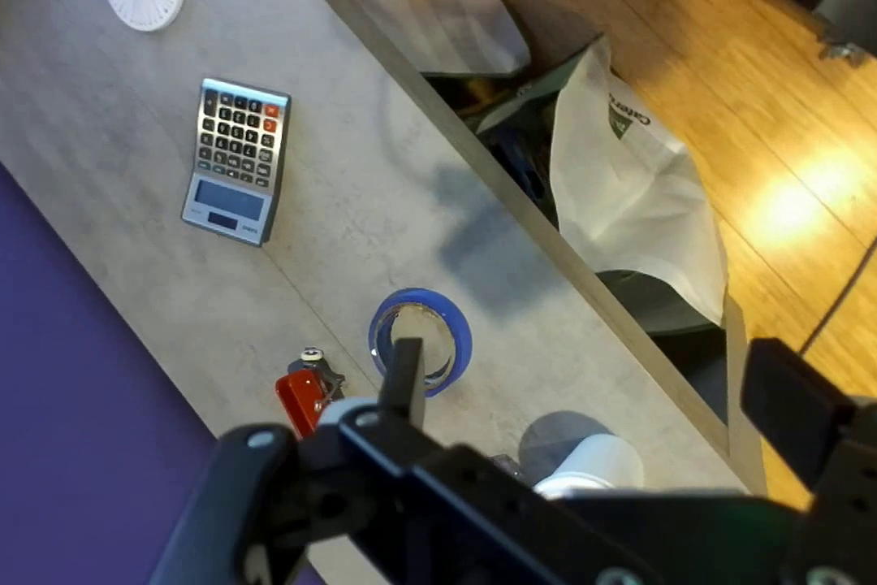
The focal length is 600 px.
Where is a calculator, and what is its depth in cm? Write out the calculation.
Location: (242, 119)
Endpoints: (225, 235), (248, 86)
Size in the image = √((248 − 225)² + (235 − 86)²) = 151 px
Real size ≈ 14.3 cm
Depth = focal length × real size / size in the image = 600 × 14.3 / 151 = 56.8 cm
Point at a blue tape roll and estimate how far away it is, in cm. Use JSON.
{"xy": [422, 297], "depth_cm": 52.7}
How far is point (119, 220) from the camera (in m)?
0.67
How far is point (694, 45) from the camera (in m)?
1.11
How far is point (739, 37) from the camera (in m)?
1.08
